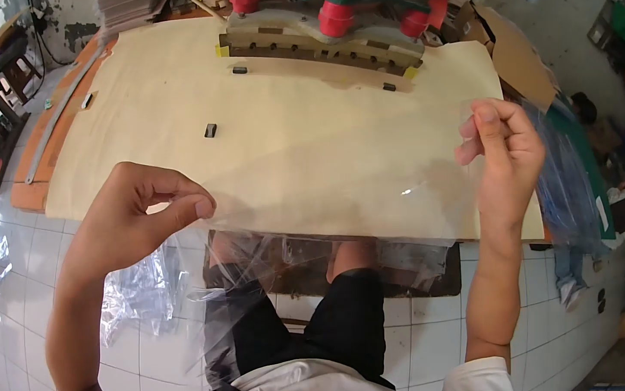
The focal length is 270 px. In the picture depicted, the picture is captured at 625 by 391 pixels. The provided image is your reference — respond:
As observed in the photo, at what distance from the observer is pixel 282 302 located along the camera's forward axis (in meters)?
1.082

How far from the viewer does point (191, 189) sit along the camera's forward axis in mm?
194

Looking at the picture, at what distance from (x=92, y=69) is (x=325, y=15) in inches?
21.06

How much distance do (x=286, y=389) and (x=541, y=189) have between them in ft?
2.127

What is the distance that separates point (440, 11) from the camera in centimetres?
51.7

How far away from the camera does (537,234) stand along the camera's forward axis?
15.27 inches

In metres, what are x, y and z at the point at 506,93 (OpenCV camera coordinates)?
(0.459, -0.253, 0.478)

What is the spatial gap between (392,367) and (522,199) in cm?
118.0

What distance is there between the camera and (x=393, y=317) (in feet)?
3.610

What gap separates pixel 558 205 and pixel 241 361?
0.771 m

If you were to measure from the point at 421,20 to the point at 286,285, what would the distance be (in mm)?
1061

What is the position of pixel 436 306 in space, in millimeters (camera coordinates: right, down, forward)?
(627, 542, 1148)

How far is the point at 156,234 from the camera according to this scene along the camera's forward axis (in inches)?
6.57

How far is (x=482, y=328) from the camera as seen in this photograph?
0.284m

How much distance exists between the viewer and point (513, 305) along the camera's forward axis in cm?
25.2

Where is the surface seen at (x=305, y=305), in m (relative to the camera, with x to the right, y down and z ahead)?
(-0.029, 0.473, 1.092)

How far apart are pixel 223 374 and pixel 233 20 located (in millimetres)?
563

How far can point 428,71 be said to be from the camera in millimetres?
514
